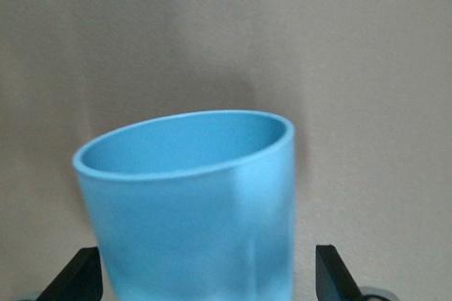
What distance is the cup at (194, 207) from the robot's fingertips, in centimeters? It measures 5.9 cm.
